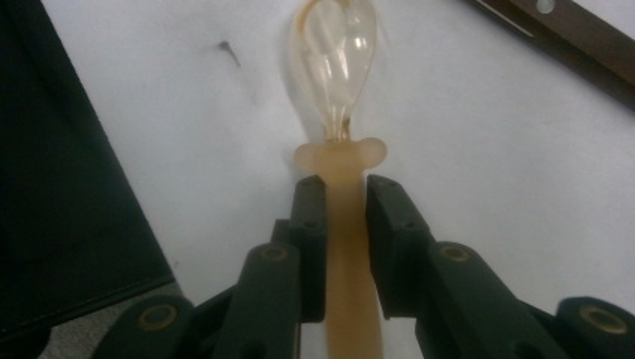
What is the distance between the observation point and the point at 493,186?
11.7 centimetres

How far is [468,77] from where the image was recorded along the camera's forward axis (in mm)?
113

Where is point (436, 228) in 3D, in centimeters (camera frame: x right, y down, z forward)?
(4.3, 1.7, 11.7)

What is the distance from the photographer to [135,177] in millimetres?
106

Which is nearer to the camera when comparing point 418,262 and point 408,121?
point 418,262

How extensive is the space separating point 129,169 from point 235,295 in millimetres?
71

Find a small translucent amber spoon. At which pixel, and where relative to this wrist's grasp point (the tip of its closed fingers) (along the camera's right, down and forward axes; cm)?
(337, 51), offset (-0.3, -4.4, -2.2)

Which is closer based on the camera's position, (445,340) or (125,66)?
(445,340)

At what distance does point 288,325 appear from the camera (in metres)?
0.052

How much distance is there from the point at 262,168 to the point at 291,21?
4.7 cm

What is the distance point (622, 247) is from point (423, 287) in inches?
4.19

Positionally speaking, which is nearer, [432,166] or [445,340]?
[445,340]

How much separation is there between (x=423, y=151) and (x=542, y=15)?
0.185 ft

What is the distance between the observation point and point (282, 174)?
11.1cm

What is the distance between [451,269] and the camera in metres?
0.065

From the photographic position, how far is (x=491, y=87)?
114mm

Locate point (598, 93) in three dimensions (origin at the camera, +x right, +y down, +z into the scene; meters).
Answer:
(0.103, -0.032, 0.118)

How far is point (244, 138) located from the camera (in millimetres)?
108
